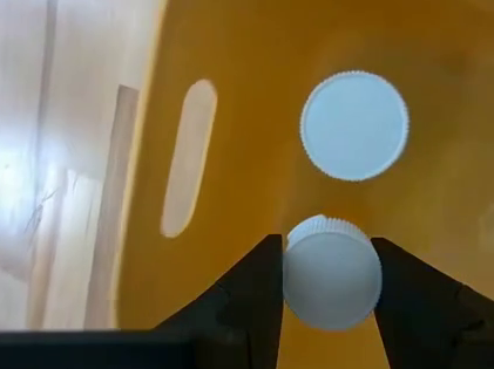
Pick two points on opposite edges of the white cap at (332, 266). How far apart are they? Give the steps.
Real size ≈ 2.7 cm
Opposite edges: (332, 218), (332, 330)
Size in the image = 330 − 218 = 112 px
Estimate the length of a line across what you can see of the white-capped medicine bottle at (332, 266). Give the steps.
Real size ≈ 2.7 cm
Opposite edges: (332, 218), (332, 330)
Size in the image = 330 − 218 = 112 px
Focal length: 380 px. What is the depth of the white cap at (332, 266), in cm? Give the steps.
Distance = focal length × real size / size in the image = 380 × 2.7 / 112 = 9.2 cm
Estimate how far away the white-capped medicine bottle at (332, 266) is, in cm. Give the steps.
Distance = focal length × real size / size in the image = 380 × 2.7 / 112 = 9.2 cm
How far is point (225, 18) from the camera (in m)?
0.098
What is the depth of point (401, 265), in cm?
8.5
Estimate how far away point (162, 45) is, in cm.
8.5
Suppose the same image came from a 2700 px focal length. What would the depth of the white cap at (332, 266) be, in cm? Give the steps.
Distance = focal length × real size / size in the image = 2700 × 2.7 / 112 = 65.1 cm
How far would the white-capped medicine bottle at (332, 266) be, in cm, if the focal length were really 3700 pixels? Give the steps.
Distance = focal length × real size / size in the image = 3700 × 2.7 / 112 = 89.2 cm
